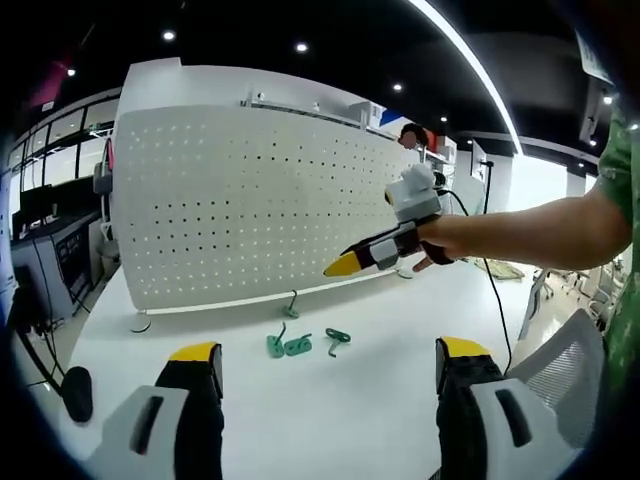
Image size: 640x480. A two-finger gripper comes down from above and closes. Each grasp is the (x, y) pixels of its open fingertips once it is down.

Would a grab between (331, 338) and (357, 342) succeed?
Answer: No

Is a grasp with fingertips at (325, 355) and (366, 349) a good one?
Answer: No

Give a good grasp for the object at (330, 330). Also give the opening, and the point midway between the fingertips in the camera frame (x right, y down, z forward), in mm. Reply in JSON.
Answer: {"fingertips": [[318, 342], [356, 334]], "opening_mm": 69, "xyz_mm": [21, 156, 330]}

